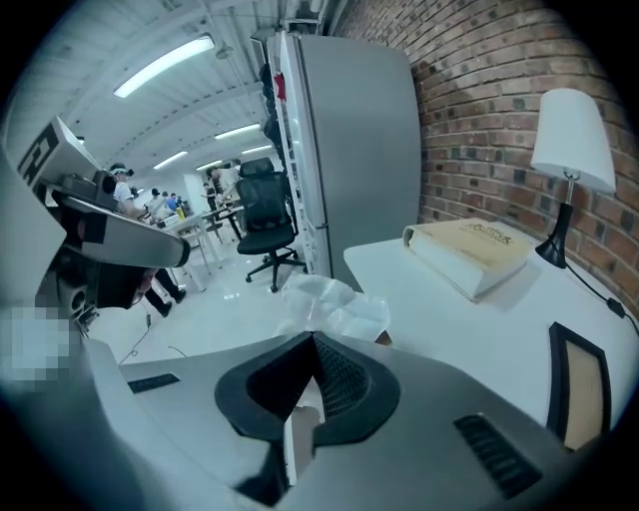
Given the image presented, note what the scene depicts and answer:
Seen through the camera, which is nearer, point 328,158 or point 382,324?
point 382,324

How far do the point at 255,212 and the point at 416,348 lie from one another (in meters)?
1.669

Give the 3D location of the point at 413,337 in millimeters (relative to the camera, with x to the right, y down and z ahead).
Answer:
(95, 81, 125)

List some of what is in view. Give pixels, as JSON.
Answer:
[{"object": "paper", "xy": [331, 303]}]

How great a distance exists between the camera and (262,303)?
48.56 inches

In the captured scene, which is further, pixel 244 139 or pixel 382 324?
pixel 244 139

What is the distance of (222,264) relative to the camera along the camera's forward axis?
192.6cm

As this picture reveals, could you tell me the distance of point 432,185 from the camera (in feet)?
1.965

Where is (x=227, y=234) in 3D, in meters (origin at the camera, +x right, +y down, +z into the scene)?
(-1.933, -0.482, 2.940)

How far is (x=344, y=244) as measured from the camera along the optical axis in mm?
683

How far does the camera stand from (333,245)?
674 millimetres

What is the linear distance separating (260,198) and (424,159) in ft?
4.692

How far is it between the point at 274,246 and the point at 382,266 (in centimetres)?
107.7

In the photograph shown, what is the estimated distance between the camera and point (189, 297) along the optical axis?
4.446 ft

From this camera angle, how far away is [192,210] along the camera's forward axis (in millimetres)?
4171

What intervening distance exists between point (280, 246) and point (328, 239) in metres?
0.664

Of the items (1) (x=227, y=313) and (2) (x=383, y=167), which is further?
(1) (x=227, y=313)

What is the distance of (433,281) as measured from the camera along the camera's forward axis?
17.8cm
